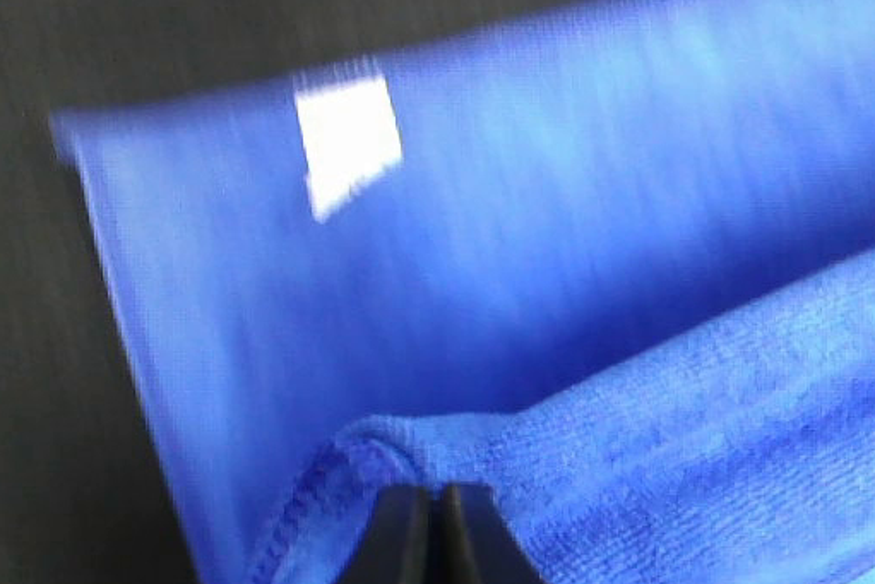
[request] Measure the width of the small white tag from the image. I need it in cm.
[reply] 2.5 centimeters
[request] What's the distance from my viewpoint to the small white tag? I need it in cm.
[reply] 23.1 centimeters
